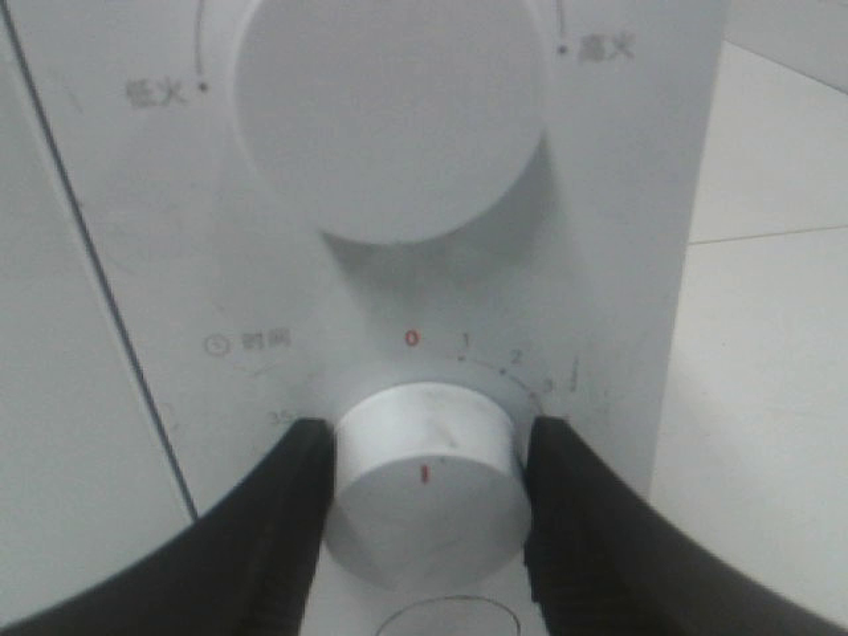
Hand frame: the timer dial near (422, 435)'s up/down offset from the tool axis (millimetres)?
12 millimetres up
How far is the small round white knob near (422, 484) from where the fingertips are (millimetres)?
13 millimetres
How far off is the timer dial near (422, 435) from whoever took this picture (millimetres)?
108 millimetres
